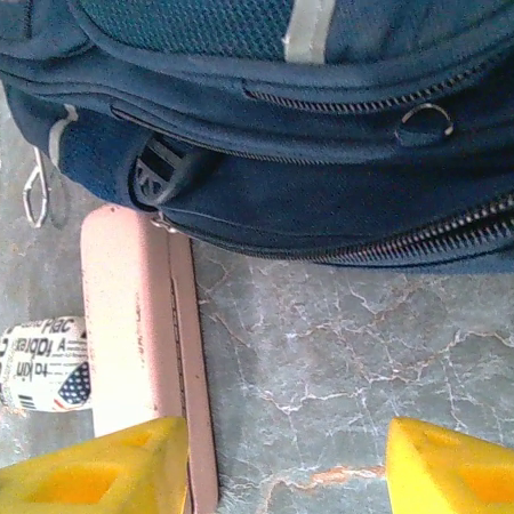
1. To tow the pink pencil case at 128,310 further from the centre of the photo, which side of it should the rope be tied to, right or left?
left
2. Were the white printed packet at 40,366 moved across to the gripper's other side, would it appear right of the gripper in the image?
yes
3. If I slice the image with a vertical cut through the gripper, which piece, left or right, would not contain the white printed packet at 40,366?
right
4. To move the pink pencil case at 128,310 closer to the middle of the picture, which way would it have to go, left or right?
right
